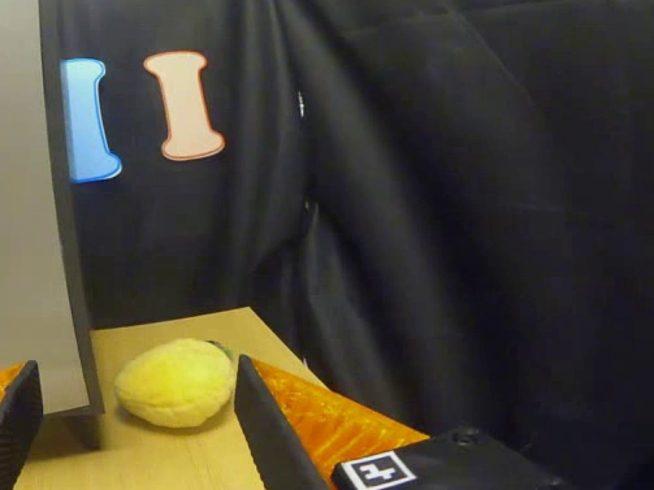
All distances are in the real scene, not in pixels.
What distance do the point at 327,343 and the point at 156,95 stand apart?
2.443 ft

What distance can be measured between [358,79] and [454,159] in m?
0.281

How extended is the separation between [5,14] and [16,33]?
20 millimetres

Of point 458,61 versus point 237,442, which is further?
point 458,61

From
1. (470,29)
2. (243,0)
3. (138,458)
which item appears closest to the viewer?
(138,458)

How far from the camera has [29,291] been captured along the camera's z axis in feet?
0.929

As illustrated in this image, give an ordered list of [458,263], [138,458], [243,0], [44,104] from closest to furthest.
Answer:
[44,104] < [138,458] < [458,263] < [243,0]

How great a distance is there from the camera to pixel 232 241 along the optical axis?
3.103ft

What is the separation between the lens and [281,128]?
93.6 cm

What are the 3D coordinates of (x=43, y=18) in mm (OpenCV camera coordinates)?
(-197, -198, 213)

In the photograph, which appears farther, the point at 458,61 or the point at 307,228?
the point at 307,228

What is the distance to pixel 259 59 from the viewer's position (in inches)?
35.49

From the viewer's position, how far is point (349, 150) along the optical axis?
0.860m

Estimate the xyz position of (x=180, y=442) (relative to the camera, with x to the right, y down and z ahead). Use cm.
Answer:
(-16.5, 31.2, 48.8)

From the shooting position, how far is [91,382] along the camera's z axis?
14.25 inches

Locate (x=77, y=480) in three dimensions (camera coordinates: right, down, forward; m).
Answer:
(-0.255, 0.350, 0.374)

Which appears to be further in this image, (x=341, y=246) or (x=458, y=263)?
(x=341, y=246)

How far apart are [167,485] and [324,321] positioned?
612 millimetres

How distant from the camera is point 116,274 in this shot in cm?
77.0

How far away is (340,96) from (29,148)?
703 mm

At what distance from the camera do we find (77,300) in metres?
0.316

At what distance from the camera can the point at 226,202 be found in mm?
919

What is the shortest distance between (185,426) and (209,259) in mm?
500
